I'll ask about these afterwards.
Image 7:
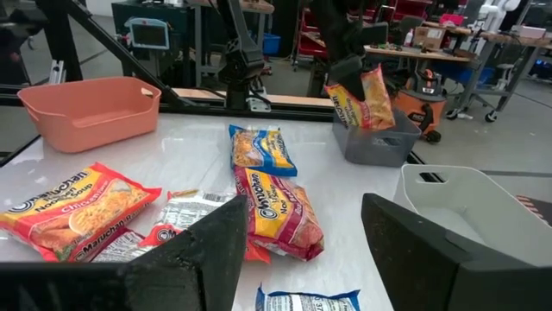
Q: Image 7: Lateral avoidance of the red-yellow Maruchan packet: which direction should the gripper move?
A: Right
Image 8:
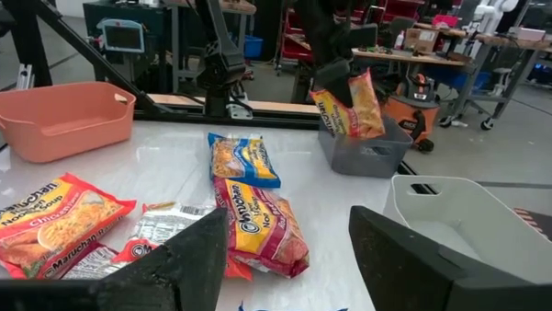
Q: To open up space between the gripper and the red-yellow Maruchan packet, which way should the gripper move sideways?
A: Right
